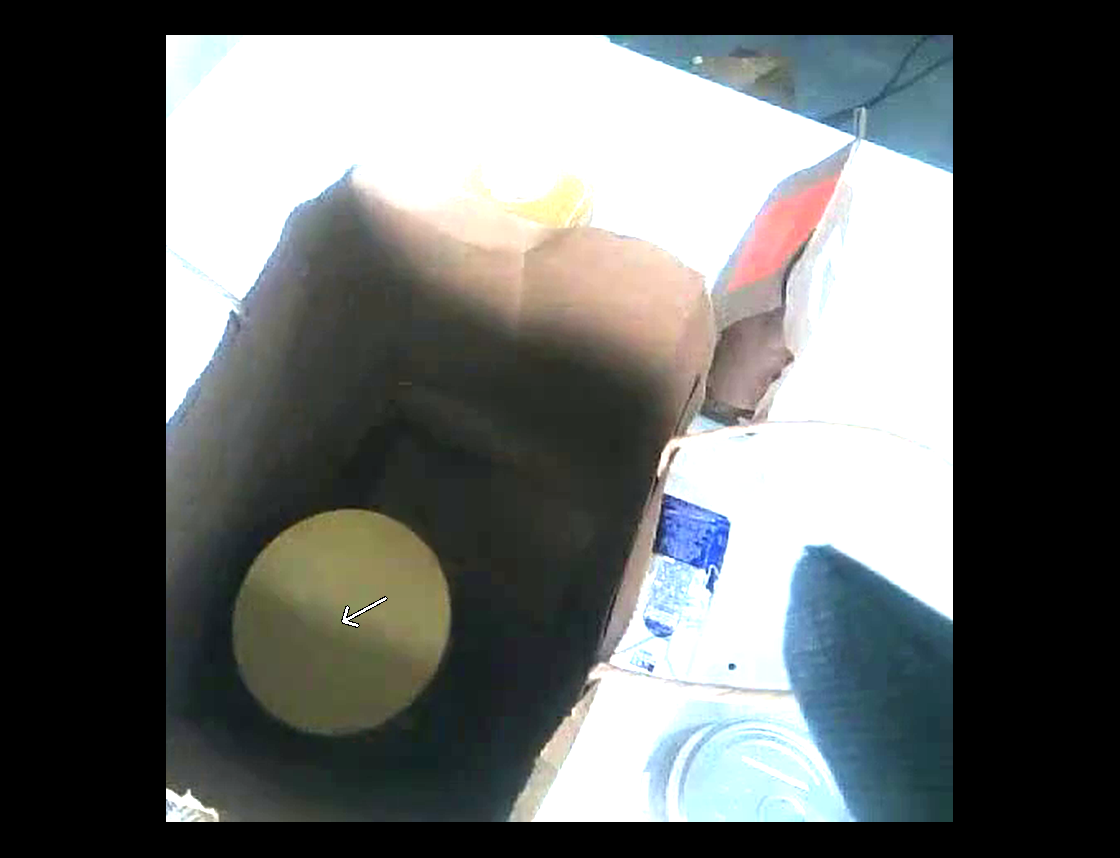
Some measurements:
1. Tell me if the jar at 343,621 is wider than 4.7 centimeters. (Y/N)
Y
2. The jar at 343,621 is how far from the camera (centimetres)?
34.0 centimeters
